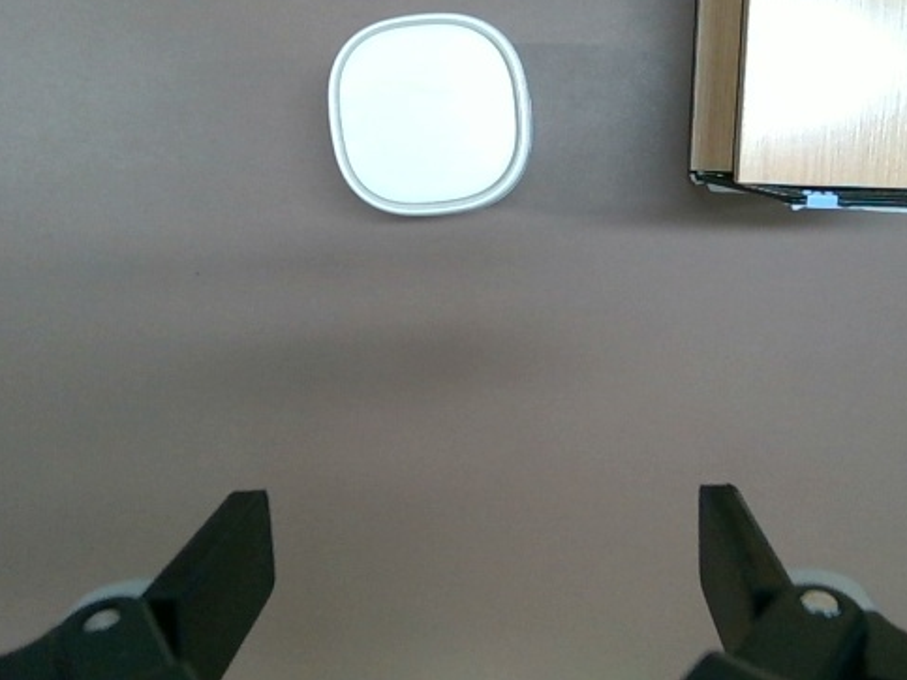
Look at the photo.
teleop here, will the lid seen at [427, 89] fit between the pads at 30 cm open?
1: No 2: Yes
2

